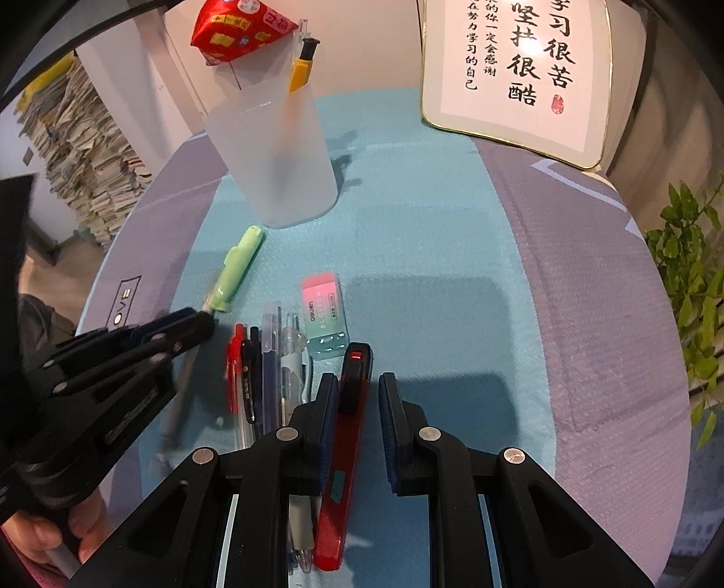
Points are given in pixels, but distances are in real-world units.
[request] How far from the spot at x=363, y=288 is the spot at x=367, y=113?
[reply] 239 mm
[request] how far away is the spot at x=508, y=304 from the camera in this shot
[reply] 143 mm
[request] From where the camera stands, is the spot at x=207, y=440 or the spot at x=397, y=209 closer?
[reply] the spot at x=207, y=440
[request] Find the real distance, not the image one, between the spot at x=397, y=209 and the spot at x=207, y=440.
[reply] 194 mm
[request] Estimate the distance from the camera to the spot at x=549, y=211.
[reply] 168 mm
